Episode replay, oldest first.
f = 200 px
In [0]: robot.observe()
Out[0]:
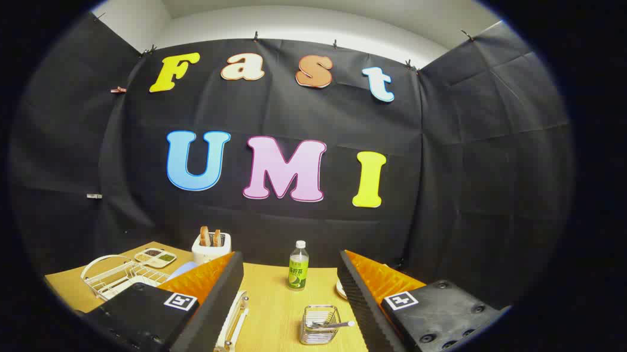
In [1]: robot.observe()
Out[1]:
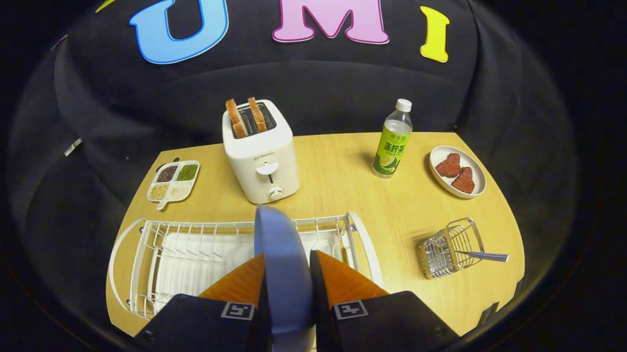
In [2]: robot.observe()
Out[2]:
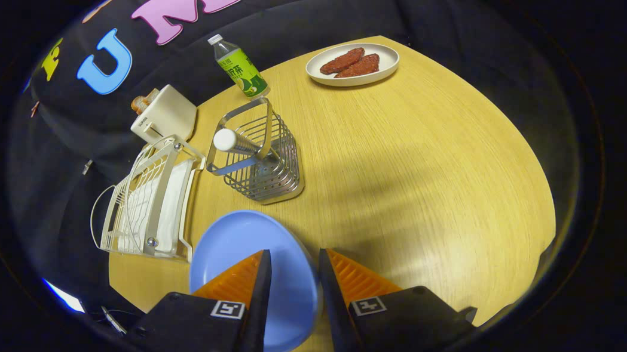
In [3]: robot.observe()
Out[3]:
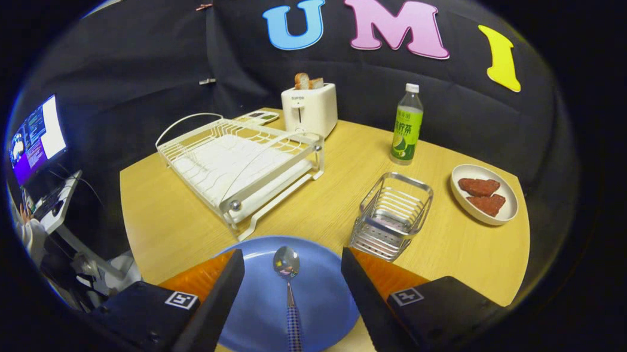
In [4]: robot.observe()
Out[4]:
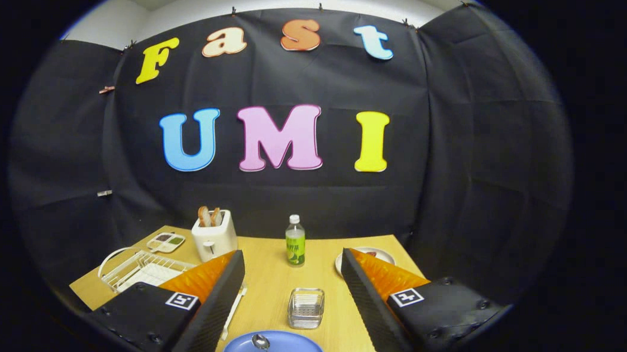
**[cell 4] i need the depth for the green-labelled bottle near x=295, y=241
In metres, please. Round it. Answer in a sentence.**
The picture puts the green-labelled bottle near x=295, y=241 at a depth of 0.56 m.

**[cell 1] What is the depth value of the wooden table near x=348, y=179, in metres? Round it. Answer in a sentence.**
From the lens, the wooden table near x=348, y=179 is about 0.47 m away.

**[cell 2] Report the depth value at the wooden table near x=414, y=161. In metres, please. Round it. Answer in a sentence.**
The distance from the camera to the wooden table near x=414, y=161 is 0.21 m.

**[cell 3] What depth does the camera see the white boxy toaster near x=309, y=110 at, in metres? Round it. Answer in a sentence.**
The white boxy toaster near x=309, y=110 has a depth from the camera of 0.48 m.

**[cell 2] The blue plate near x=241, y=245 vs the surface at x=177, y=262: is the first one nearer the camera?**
yes

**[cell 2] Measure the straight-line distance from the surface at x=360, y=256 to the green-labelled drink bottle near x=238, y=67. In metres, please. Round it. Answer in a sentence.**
Going straight from the surface at x=360, y=256 to the green-labelled drink bottle near x=238, y=67 covers 0.45 m.

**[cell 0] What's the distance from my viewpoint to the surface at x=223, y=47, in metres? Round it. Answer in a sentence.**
The picture puts the surface at x=223, y=47 at a depth of 0.80 m.

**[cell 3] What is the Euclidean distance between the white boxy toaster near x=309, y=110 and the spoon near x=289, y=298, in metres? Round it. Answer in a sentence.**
The distance separating the white boxy toaster near x=309, y=110 and the spoon near x=289, y=298 is roughly 0.47 m.

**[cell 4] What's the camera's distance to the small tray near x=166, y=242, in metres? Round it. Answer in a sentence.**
The distance from the camera to the small tray near x=166, y=242 is 0.60 m.

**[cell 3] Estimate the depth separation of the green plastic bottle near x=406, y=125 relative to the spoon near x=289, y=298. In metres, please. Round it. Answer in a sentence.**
The distance from the camera to the green plastic bottle near x=406, y=125 exceeds that to the spoon near x=289, y=298 by 0.18 m.

